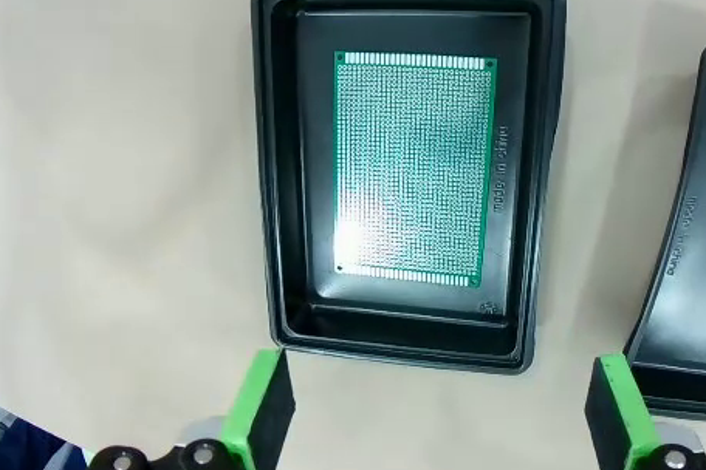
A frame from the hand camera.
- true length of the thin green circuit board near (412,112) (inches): 4.7
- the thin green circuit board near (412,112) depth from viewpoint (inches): 10.6
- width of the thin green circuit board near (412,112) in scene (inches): 3.1
